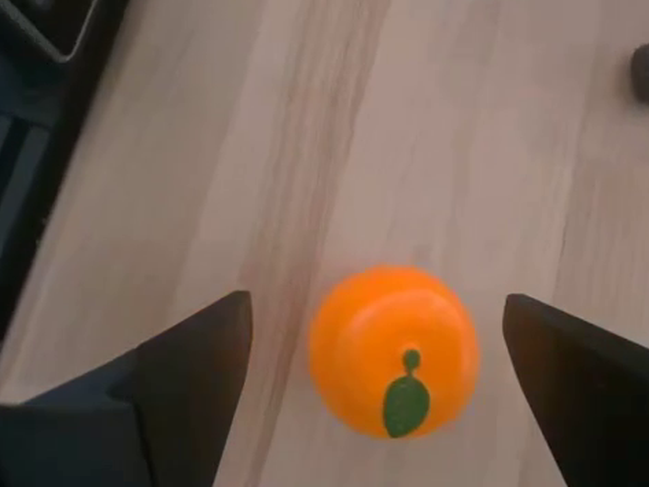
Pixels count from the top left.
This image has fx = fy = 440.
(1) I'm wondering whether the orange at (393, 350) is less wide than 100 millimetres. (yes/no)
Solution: yes
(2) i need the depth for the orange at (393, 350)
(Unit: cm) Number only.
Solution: 11.9
